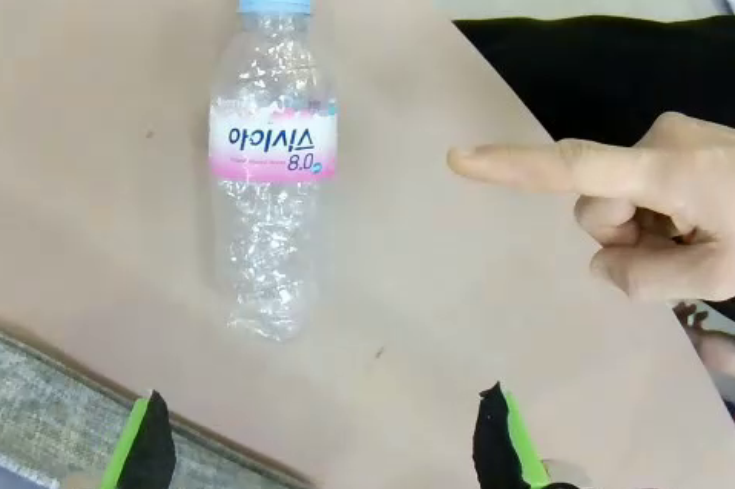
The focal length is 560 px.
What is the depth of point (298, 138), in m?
0.228
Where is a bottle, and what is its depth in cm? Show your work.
Position in the image: (272, 172)
Endpoints: (207, 157), (336, 157)
Size in the image = 336 - 207 = 129 px
Actual size ≈ 5.7 cm
Depth = focal length × actual size / size in the image = 560 × 5.7 / 129 = 24.7 cm
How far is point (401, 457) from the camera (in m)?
0.384
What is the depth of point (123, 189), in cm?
27.3
